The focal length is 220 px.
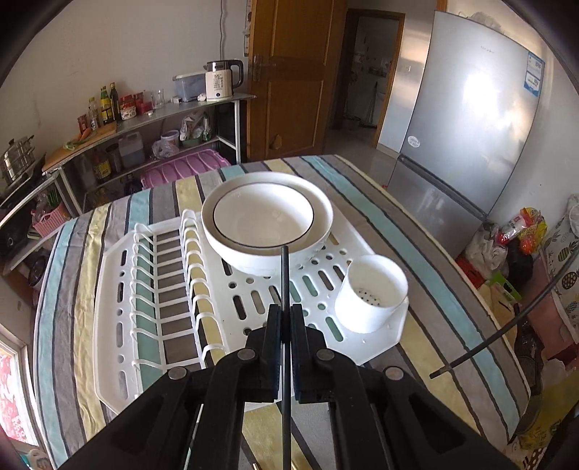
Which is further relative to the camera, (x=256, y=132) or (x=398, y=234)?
(x=256, y=132)

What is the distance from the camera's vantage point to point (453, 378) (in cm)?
19.8

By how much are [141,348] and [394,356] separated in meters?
0.295

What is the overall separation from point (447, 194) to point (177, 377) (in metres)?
1.023

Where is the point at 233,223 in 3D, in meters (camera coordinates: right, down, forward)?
(-0.065, -0.035, 0.265)

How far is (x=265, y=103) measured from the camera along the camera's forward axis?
1.207 meters

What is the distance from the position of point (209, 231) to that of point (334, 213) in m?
0.216

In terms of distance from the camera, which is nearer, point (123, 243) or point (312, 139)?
point (123, 243)

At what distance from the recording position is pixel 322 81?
132.1 cm

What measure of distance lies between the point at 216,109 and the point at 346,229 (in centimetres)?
144.2

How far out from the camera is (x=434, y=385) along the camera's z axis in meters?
0.195

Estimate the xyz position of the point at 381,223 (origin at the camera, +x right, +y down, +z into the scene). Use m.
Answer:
(0.173, -0.055, 0.381)

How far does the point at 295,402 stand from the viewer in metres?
0.188

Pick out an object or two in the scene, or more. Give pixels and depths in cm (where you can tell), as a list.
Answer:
- stacked white bowls (267, 220): 28.7 cm
- white perforated utensil cup (368, 300)
- thin black chopstick (284, 274)
- white drying rack (119, 289): 24.1 cm

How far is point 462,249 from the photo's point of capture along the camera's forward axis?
0.770m

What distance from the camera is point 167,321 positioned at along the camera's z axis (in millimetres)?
225

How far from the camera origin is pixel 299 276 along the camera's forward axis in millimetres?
286

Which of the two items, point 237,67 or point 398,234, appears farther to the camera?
point 237,67
